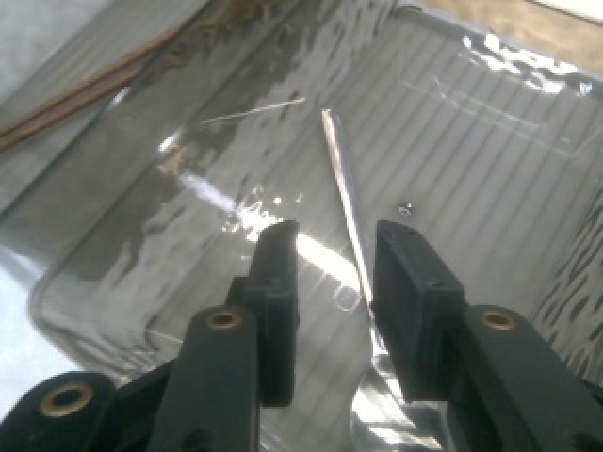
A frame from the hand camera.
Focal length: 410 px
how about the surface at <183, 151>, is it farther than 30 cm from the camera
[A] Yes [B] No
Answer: [B] No
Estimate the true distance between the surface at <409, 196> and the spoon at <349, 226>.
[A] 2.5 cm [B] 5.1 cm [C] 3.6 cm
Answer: [C] 3.6 cm
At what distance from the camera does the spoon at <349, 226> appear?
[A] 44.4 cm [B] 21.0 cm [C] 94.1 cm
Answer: [B] 21.0 cm
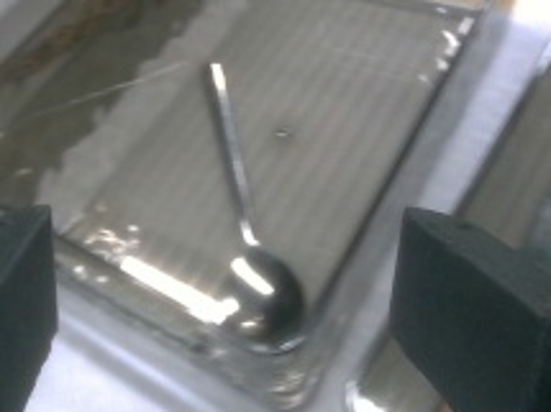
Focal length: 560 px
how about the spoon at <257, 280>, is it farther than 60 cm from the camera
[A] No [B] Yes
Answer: [A] No
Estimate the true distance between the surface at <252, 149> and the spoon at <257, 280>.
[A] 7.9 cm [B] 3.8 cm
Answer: [A] 7.9 cm
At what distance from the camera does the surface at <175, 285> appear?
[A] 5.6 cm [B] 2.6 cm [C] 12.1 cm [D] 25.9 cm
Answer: [D] 25.9 cm
